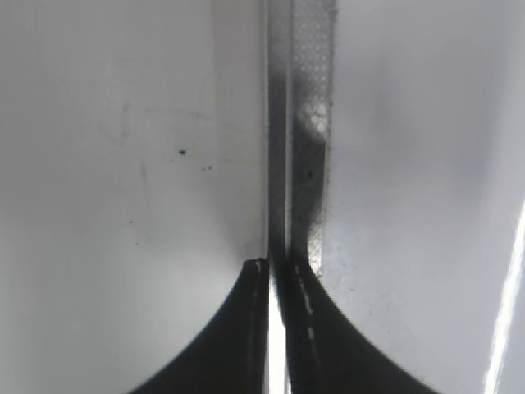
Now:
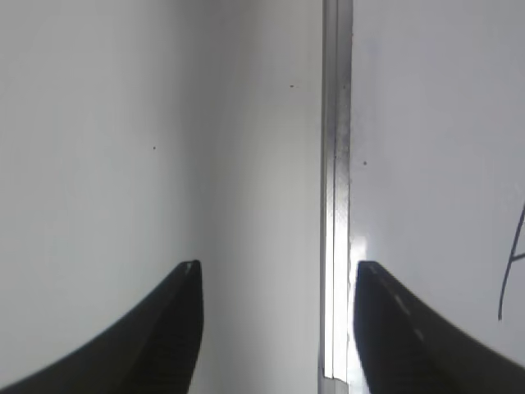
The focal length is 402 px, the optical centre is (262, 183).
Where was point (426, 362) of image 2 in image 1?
on the gripper
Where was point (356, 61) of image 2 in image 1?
[344, 80]
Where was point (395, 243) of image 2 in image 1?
out of view
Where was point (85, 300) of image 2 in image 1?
out of view
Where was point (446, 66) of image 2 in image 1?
out of view
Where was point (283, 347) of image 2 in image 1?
out of view
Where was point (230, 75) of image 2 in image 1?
[18, 112]
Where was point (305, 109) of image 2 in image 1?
[221, 191]
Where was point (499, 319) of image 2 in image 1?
out of view
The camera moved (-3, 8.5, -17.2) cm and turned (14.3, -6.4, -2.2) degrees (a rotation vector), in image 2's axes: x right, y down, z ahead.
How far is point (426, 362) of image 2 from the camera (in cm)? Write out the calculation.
In image 1: it moves with the camera, so can't triangulate
Estimated depth ≈ 7.0 cm
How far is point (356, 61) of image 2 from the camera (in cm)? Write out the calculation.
In image 1: (344, 80)
Lens distortion: small
Corrected for the turn = (344, 80) rotated by (-14.3, 6.4, 2.2) degrees = (391, 185)
Shift in y = 185 − 61 = 124 px
Pixels from centre = 185 − 183 = 2 px
Depth = (focal length × move down − pixels from centre × move ahead) / shift = (402 × 8.5 − 2 × (-17.2)) / 124 = (3417 − (-34.4)) / 124 = 3451.4 / 124 = 27.8 cm
